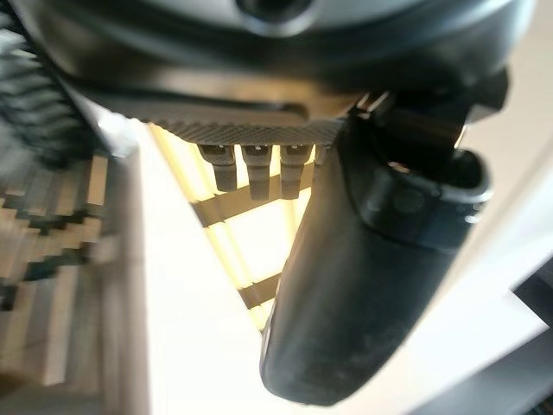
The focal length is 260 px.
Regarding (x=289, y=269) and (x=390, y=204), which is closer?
(x=390, y=204)

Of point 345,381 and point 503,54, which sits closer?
point 503,54

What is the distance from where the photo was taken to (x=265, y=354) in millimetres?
87

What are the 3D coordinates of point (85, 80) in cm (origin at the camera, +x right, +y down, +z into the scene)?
(-4.0, -2.7, 5.1)

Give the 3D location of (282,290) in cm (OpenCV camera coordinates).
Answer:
(-0.2, 1.9, 7.4)

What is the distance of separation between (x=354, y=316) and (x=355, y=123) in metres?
0.044

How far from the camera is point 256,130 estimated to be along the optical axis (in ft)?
0.250

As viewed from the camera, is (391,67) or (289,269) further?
(289,269)

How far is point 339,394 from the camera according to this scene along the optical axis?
0.082 m

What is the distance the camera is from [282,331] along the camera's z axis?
0.246 ft

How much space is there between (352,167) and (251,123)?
27mm

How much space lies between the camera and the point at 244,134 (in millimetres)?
79

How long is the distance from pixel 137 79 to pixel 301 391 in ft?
0.303

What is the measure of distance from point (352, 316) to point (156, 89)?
2.53 inches

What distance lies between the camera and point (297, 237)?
70 millimetres

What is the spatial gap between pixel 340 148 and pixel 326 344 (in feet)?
0.163

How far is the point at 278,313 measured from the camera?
7.7 centimetres

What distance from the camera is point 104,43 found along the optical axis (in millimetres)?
45

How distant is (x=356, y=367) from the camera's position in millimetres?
73

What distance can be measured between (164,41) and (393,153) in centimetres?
4.6

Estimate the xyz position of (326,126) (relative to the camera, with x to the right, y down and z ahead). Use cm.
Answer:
(1.0, -2.6, 7.2)
